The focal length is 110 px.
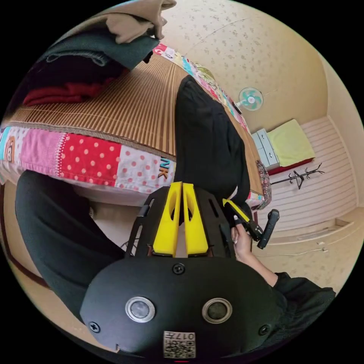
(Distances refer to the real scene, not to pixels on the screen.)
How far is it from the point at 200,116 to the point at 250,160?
0.711 metres

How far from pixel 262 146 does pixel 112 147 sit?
2625 mm

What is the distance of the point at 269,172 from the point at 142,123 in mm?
2781

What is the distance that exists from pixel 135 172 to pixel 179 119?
234 millimetres

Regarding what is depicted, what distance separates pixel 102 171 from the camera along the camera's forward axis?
173mm

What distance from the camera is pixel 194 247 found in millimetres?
63

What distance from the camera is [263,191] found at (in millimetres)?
926

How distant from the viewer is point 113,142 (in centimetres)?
17.8

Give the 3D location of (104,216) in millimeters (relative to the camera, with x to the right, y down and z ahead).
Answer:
(-582, 222, 650)

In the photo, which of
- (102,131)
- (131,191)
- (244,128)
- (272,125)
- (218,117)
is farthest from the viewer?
(272,125)

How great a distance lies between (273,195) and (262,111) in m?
1.903

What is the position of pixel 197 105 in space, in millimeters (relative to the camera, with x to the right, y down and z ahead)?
(64, -369, 412)

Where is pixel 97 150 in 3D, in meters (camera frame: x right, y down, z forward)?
(-0.164, -0.067, 0.158)

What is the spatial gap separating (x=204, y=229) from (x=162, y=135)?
26.0cm

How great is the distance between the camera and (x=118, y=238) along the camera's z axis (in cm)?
67.2

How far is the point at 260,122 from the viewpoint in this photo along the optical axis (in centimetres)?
172.4

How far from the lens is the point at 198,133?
1.141ft

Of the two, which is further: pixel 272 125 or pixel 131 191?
pixel 272 125

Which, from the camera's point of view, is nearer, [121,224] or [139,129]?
[139,129]

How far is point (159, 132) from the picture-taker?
25.7cm

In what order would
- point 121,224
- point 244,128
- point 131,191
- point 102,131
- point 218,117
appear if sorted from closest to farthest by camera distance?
point 102,131
point 131,191
point 218,117
point 121,224
point 244,128

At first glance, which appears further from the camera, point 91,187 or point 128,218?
point 128,218

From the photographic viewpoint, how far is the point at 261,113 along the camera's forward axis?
59.32 inches
